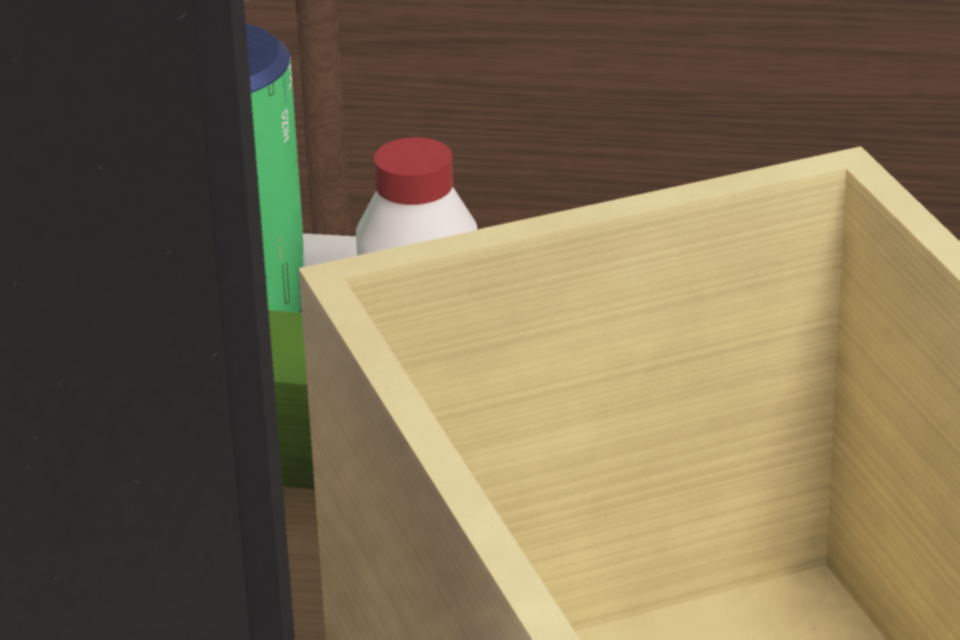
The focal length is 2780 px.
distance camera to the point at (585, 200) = 2482 mm
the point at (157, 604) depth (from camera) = 728 mm
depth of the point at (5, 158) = 664 mm
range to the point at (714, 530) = 992 mm
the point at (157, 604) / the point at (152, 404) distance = 64 mm
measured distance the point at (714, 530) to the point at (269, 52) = 281 mm
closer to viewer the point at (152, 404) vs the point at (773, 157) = the point at (152, 404)
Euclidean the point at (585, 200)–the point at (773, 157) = 188 mm
